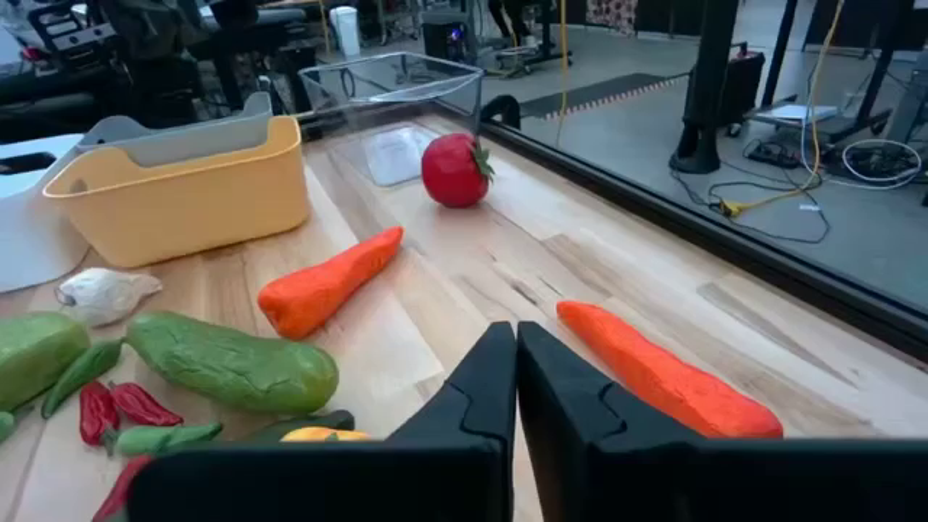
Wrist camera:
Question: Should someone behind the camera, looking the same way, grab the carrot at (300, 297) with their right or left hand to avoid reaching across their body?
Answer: left

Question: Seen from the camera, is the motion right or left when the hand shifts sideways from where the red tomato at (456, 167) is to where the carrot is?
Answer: left

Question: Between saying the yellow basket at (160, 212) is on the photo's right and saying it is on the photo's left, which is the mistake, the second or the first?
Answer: the first

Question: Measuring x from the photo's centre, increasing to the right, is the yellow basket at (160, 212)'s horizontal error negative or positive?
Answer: negative

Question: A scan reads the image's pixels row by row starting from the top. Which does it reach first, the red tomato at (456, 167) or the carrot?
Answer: the red tomato

